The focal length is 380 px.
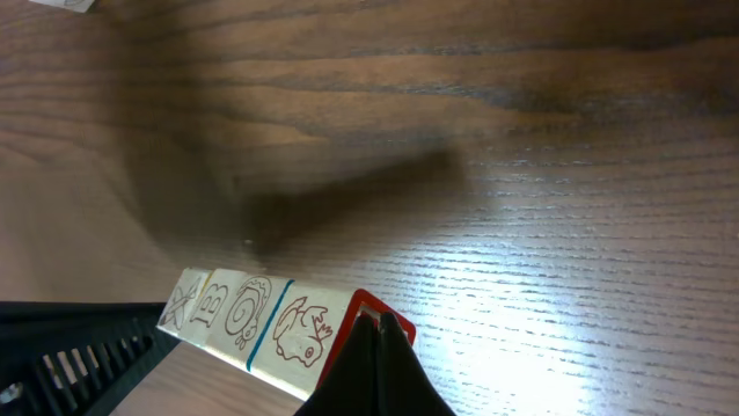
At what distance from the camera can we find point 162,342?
0.175 m

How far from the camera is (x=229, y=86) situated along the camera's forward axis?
0.620ft

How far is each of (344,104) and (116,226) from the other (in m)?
0.206

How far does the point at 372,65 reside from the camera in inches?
6.04

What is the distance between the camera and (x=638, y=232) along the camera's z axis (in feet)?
0.414

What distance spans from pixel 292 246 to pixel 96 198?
0.175 meters

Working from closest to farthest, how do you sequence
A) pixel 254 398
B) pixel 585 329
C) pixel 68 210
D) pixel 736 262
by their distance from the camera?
pixel 736 262, pixel 585 329, pixel 254 398, pixel 68 210

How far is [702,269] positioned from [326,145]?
0.477 feet

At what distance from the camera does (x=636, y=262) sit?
0.423ft

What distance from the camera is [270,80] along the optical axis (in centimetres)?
17.7

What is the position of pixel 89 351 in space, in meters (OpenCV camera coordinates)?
(-0.120, 0.062, 0.159)

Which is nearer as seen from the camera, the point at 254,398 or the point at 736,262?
the point at 736,262

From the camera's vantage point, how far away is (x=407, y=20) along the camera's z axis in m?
0.143

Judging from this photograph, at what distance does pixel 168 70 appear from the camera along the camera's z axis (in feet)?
0.677

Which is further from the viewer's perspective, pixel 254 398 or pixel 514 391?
pixel 254 398

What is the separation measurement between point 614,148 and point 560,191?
2.1cm

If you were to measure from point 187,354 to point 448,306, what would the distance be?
19.8 centimetres

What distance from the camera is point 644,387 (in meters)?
0.137

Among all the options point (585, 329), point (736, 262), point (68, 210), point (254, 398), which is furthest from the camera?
point (68, 210)

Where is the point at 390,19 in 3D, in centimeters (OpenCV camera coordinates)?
(0.8, -7.3, 14.5)

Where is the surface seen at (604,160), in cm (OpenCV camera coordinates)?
(7.9, -1.6, 12.6)

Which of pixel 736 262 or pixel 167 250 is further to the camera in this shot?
pixel 167 250
